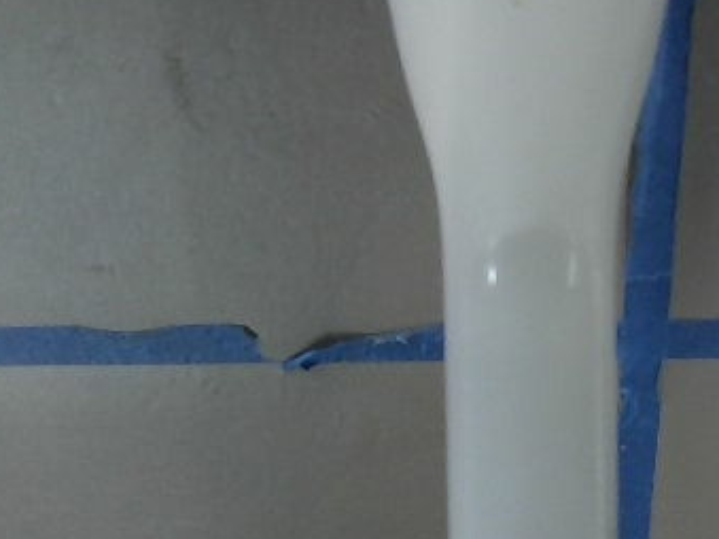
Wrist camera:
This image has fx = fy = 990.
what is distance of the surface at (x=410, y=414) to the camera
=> I'd estimate 22.1 centimetres.
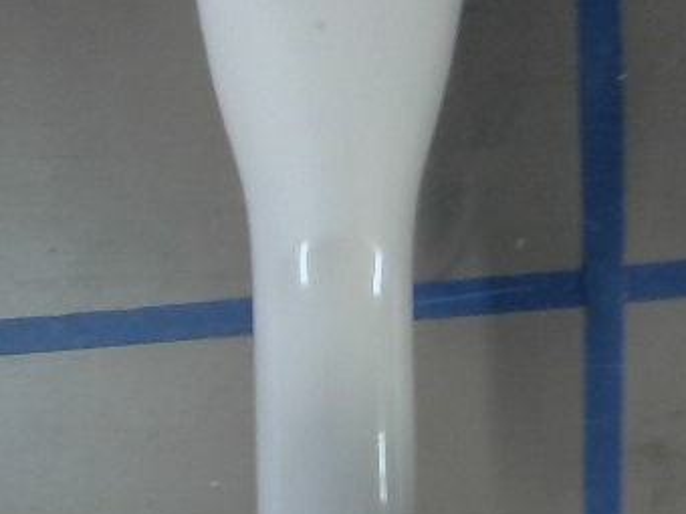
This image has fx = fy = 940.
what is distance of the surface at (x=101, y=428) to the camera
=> I'd estimate 24.0 centimetres.
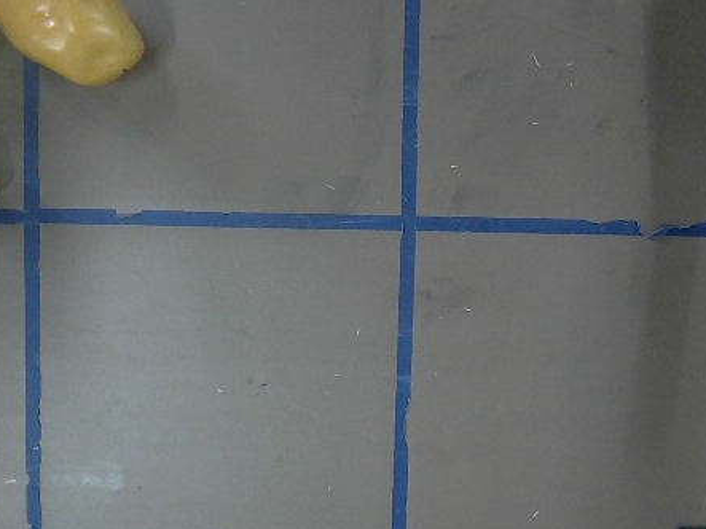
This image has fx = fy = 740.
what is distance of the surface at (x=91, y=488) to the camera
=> I'd estimate 49.7 centimetres.
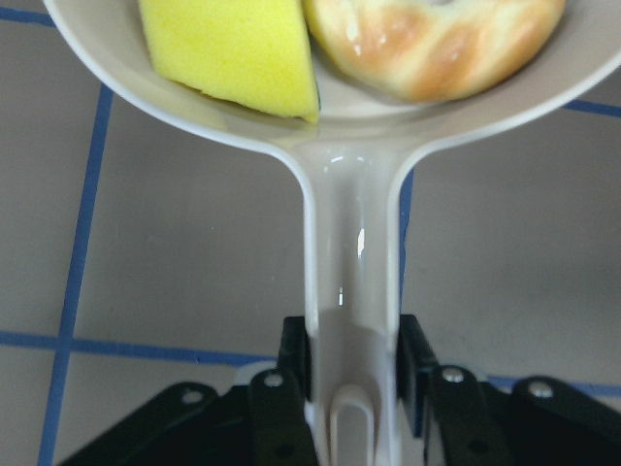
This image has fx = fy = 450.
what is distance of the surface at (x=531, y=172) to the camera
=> I'd estimate 37.6 centimetres.
